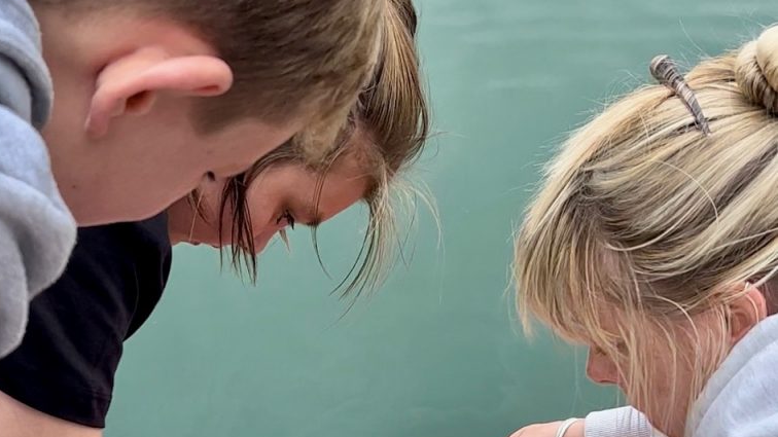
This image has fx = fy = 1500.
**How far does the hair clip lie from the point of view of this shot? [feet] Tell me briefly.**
Roughly 3.7 ft from the viewpoint.

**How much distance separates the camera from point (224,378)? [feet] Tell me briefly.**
Approximately 6.2 ft.

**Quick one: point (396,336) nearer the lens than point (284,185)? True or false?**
False

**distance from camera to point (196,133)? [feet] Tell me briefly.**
Somewhere near 3.1 ft.

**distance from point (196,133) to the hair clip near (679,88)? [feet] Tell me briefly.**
roughly 1.3 ft

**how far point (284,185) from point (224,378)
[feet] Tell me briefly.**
They're about 2.2 ft apart.

